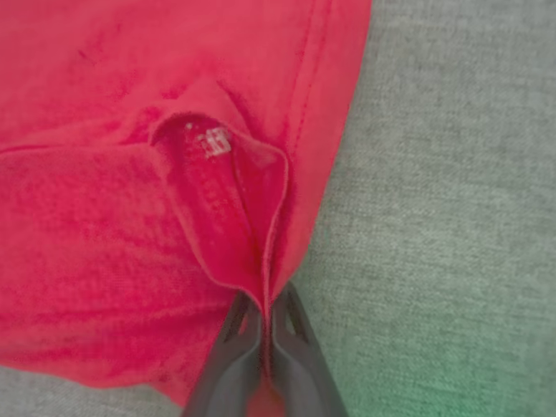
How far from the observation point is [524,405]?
0.085 metres

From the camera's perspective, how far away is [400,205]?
0.318ft

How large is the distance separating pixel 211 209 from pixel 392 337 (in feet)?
0.191

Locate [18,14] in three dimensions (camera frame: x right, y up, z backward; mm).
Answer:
(-93, 70, -123)

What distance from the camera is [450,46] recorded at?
0.344ft

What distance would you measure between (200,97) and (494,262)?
89 millimetres

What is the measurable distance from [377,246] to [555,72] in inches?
2.73

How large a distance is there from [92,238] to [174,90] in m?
0.050

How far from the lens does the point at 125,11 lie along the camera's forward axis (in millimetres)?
113

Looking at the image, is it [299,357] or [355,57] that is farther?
[355,57]

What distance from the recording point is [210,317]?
94mm

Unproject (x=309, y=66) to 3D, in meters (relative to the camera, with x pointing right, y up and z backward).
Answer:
(0.009, 0.039, -0.100)

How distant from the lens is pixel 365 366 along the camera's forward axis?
0.091 meters

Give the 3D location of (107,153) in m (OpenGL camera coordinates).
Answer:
(-0.048, 0.015, -0.098)

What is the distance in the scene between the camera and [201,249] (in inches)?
3.55

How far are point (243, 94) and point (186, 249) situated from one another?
47mm

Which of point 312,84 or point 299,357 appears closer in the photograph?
point 299,357

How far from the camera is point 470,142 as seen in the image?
99mm

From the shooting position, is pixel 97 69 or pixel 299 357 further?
pixel 97 69

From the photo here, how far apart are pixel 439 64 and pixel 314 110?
0.129 ft

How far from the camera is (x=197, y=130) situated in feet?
0.320
